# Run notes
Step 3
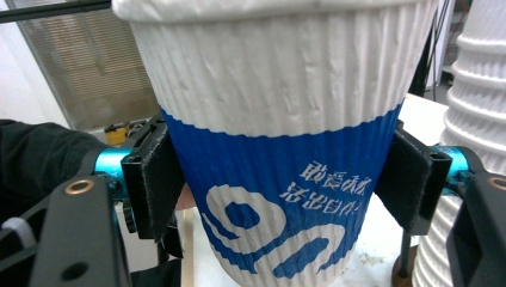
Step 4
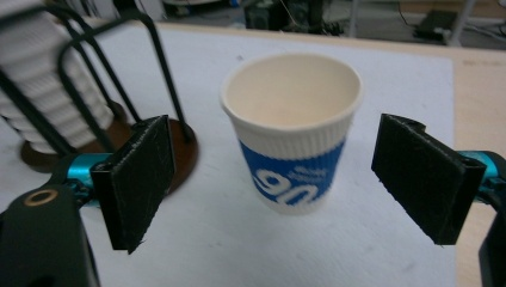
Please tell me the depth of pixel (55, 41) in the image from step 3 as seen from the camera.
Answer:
202 cm.
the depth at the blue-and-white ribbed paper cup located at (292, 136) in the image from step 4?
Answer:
13 cm.
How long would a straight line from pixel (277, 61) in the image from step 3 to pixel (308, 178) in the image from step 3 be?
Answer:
3 cm.
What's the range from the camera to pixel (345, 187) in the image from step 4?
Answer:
20 cm.
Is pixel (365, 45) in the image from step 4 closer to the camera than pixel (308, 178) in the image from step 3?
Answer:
No.
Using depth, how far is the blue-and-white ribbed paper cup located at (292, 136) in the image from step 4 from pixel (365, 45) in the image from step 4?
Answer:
31 cm.
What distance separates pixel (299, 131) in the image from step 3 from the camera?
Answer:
6 cm.
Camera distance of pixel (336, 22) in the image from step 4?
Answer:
203 cm.
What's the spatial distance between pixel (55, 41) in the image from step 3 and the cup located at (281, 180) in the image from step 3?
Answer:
263 cm.
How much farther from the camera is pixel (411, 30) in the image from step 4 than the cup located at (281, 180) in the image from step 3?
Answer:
175 cm.
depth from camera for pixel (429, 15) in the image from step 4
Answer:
185 cm.
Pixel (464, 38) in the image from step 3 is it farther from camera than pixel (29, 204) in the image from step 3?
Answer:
No.
